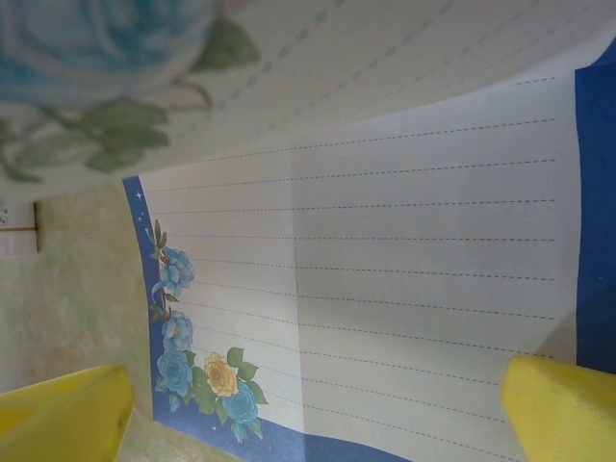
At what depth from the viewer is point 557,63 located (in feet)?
0.281

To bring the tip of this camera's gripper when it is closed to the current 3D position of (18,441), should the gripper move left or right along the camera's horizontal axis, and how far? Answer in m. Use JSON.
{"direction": "left", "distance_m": 0.049}

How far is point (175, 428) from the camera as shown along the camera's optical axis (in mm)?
164

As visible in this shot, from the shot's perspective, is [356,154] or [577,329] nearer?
[577,329]

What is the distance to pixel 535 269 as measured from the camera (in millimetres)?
90

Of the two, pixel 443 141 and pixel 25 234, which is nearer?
pixel 443 141

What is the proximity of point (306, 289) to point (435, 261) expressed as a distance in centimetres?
4.3

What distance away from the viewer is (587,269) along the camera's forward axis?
0.085 m

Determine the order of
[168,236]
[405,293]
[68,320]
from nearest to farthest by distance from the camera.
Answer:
[405,293] → [168,236] → [68,320]

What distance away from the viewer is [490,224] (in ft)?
0.311

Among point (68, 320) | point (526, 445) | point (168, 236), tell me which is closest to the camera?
point (526, 445)

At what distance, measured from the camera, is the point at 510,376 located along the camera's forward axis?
9.1 cm

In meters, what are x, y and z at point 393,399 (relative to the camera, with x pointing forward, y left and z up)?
(0.111, -0.024, -0.050)

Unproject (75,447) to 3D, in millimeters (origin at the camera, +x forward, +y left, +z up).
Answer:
(74, 47, -43)

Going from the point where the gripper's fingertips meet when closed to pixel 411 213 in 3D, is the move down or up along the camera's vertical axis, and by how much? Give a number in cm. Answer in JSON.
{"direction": "up", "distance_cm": 4.2}

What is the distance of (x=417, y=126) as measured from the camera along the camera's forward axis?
10.3 centimetres

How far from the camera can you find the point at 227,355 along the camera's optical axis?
0.146m

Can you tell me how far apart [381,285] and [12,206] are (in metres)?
0.215

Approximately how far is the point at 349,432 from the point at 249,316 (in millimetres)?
52

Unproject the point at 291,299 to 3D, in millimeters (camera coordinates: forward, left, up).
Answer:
(128, 7, -23)

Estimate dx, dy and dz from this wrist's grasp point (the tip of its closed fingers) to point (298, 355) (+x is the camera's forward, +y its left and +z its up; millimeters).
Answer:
(35, 6, -6)

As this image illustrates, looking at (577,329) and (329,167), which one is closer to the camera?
(577,329)

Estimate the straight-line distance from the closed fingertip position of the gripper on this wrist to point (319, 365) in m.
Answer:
0.032

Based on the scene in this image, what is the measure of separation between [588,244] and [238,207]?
10.6 cm

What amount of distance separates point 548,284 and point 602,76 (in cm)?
4.8

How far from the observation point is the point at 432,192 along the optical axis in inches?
4.02

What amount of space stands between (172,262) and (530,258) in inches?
5.22
